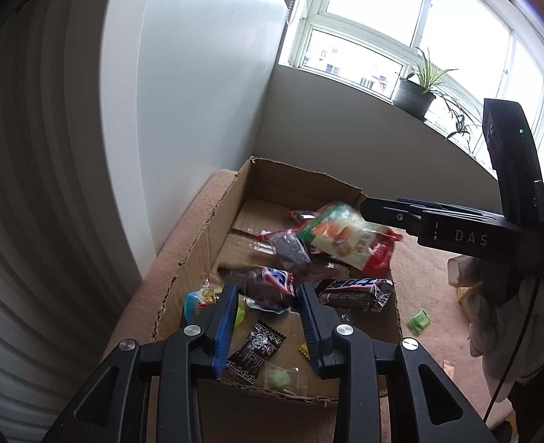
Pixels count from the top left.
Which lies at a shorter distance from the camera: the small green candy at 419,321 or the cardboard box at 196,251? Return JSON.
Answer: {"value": "cardboard box"}
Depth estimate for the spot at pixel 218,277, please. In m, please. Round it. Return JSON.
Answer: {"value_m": 0.21}
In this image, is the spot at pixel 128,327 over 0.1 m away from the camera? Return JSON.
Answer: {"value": true}
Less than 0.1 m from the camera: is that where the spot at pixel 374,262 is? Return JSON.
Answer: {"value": false}
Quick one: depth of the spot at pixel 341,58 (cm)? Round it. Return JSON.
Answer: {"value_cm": 102}
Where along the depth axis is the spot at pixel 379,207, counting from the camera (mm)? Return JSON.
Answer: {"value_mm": 144}
